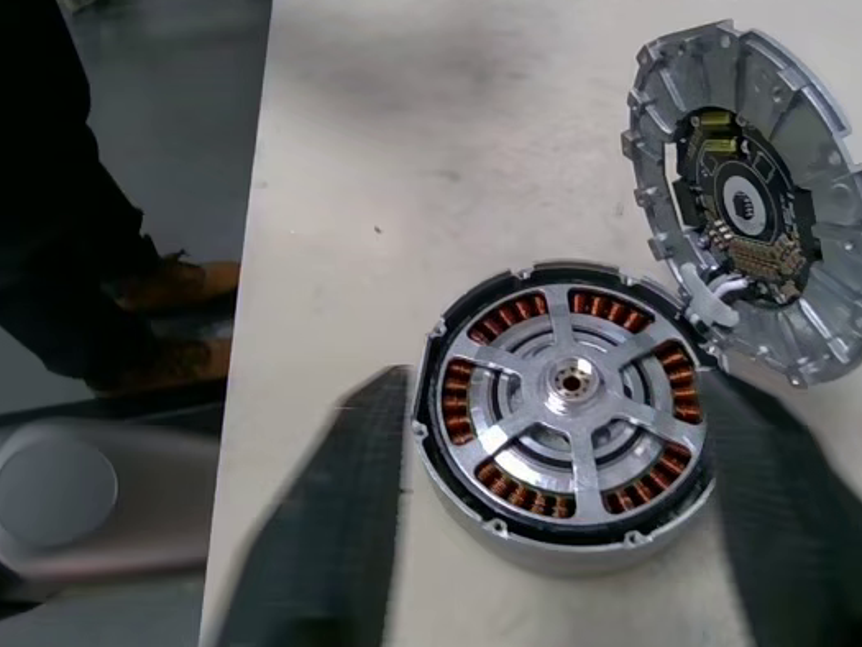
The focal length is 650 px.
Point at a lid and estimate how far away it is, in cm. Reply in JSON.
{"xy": [772, 237], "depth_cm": 14.7}
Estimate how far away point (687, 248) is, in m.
0.183
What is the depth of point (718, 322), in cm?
17.7
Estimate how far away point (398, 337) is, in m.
0.220
